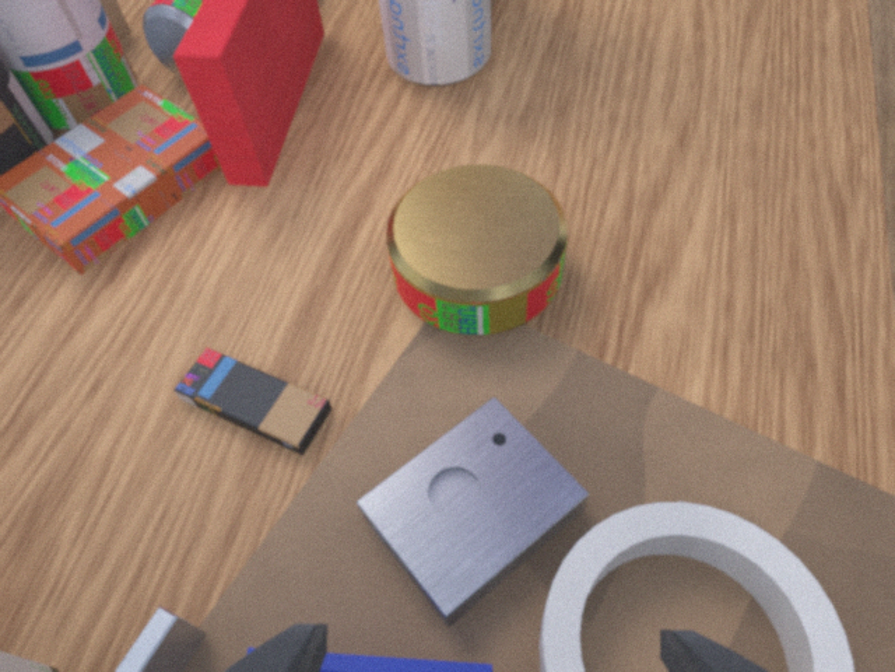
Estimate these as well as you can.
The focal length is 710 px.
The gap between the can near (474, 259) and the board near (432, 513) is 4.0 cm.
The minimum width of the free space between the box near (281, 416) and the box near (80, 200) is 9.5 cm.
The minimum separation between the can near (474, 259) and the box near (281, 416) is 5.9 cm.
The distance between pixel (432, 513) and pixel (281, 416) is 8.3 cm.
